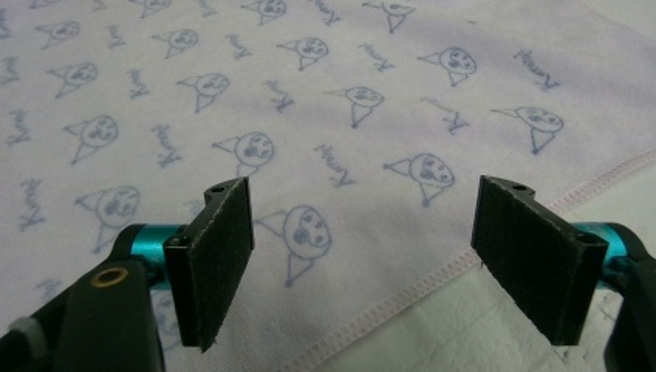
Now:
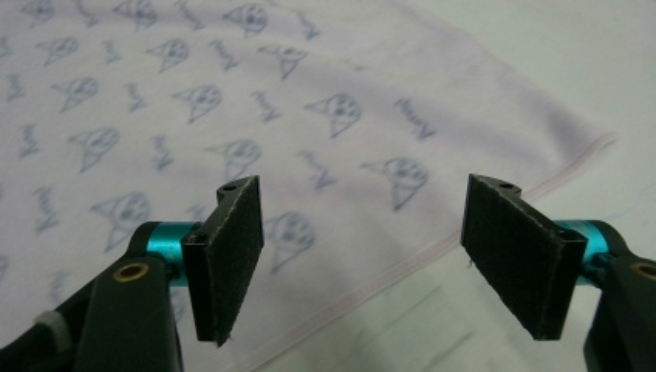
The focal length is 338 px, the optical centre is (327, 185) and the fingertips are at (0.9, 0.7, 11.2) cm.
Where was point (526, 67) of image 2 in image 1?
[643, 26]
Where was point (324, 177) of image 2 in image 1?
[456, 120]
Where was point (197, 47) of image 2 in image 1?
[295, 3]
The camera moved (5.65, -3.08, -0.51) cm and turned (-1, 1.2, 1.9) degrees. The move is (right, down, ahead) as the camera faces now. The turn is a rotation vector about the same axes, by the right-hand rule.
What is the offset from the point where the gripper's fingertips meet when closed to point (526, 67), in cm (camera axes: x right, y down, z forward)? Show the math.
Same point in image 1: (643, 26)
Lens distortion: small
With the camera's turn undone = (643, 26) rotated by (1, -1.2, -1.9) degrees = (627, 12)
Disparity in x = 627 - 526 = 101 px
Pixels from centre = 627 - 327 = 300 px
Depth = (focal length × move right - pixels from centre × move ahead) / disparity = (338 × 5.65 - 300 × (-0.51)) / 101 = (1909.7 - (-153)) / 101 = 2062.7 / 101 = 20.4 cm
Right of the camera ≈ 12.2 cm
Down from the camera ≈ -7.2 cm
From the fingertips = (right, down, depth) - fingertips = (12.2, -7.2, 20.4) - (0.9, 0.7, 11.2) = (11.3, -7.9, 9.2) cm
Between the fingers? no
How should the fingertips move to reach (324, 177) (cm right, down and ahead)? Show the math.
Same point in image 1: (456, 120)
Lens distortion: small
With the camera's turn undone = (456, 120) rotated by (1, -1.2, -1.9) degrees = (446, 110)
Disparity in x = 446 - 324 = 122 px
Pixels from centre = 446 - 327 = 119 px
Depth = (focal length × move right - pixels from centre × move ahead) / disparity = (338 × 5.65 - 119 × (-0.51)) / 122 = (1909.7 - (-60.69)) / 122 = 1970.39 / 122 = 16.2 cm
Right of the camera = (x - centre x) × depth / focal length = (324 - 327) × 16.2 / 338 = -0.1 cm
Down from the camera = (y - centre y) × depth / focal length = (177 - 185) × 16.2 / 338 = -0.4 cm
From the fingertips = (right, down, depth) - fingertips = (-0.1, -0.4, 16.2) - (0.9, 0.7, 11.2) = (-1.0, -1.1, 5.0) cm
Between the fingers? no
